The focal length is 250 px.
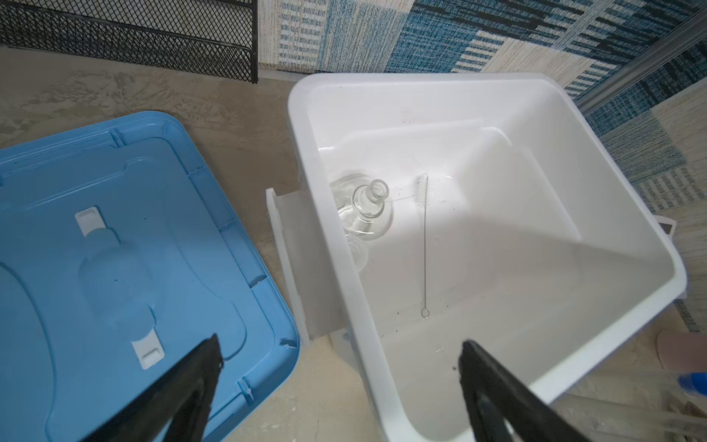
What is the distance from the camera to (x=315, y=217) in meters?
0.15

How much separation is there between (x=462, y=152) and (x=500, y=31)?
25.5 centimetres

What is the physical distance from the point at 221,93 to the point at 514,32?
518 millimetres

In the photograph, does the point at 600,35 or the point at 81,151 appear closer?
the point at 81,151

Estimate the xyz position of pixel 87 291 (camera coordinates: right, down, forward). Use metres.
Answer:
(-0.239, 0.069, 0.234)

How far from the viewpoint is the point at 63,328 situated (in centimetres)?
22.1

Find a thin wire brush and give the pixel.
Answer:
[424,249]

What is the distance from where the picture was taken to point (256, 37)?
1.011 feet

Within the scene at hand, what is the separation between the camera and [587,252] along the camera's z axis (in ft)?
0.91

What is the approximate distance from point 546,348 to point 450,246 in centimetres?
19.9

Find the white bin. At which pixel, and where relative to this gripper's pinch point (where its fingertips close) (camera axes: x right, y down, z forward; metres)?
(573,126), offset (0.262, -0.141, 0.180)

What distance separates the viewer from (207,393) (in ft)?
0.27

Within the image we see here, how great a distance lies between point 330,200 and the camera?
0.15m

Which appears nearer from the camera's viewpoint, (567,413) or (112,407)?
(112,407)

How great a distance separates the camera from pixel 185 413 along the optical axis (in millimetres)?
72

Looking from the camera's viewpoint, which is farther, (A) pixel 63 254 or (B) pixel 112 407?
(A) pixel 63 254

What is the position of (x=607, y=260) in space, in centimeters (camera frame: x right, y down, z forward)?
(28.6, 4.7, 26.3)

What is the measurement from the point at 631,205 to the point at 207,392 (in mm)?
377

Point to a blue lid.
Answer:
[114,249]

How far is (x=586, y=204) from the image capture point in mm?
275
